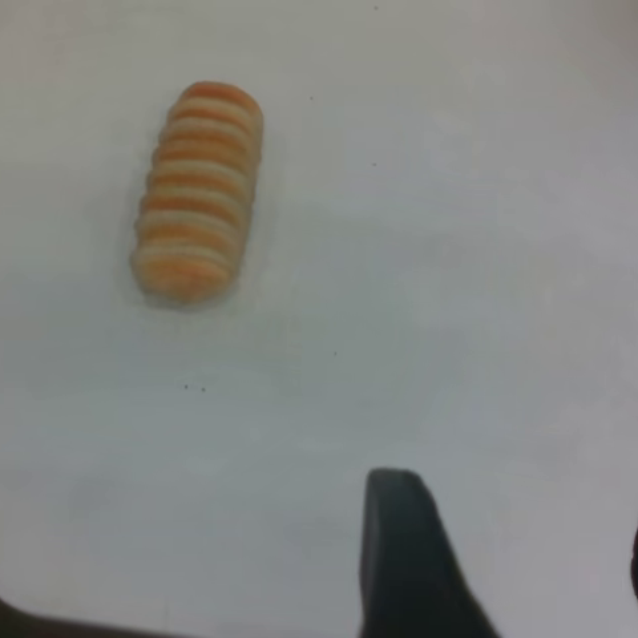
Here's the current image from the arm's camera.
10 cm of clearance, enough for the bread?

Yes.

